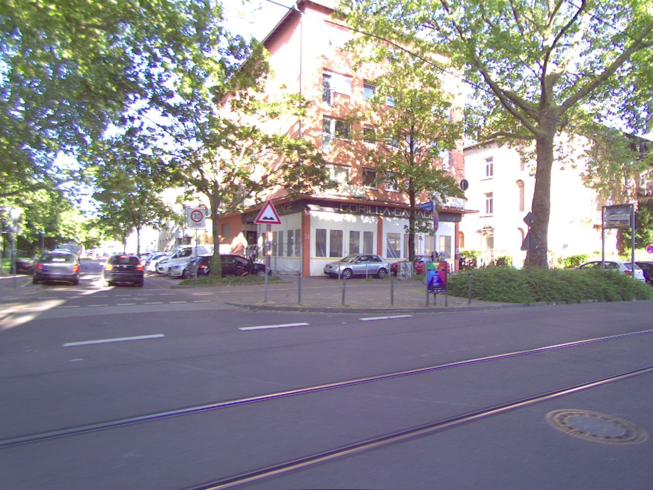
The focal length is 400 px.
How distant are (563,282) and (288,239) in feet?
52.8

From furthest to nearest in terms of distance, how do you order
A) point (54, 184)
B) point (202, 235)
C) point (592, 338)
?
point (202, 235)
point (54, 184)
point (592, 338)

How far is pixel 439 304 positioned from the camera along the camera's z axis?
11136 millimetres

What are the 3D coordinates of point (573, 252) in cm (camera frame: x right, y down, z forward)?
(2092, 64, 3352)

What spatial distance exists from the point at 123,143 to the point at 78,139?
12753 mm

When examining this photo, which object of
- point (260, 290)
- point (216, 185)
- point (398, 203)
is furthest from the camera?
point (398, 203)

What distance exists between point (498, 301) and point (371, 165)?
53.5ft

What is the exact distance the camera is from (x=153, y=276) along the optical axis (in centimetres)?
2354

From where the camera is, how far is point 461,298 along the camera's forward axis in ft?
42.0

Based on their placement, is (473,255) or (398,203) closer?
(398,203)

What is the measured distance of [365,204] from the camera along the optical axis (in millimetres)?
26158

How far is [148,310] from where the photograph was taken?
419 inches

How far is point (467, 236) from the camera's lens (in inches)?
1719

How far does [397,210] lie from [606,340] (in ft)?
68.2

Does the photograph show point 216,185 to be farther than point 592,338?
Yes

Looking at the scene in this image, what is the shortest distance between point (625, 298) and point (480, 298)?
6.46 meters

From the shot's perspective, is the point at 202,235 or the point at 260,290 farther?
the point at 202,235

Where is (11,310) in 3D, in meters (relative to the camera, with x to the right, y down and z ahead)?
(-7.63, 1.52, 9.93)

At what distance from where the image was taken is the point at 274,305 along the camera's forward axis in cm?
1170

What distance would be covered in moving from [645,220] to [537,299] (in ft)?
133

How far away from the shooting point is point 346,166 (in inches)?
1036

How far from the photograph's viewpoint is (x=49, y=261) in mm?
17706

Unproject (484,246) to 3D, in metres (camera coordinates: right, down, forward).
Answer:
(15.14, 0.08, 38.16)
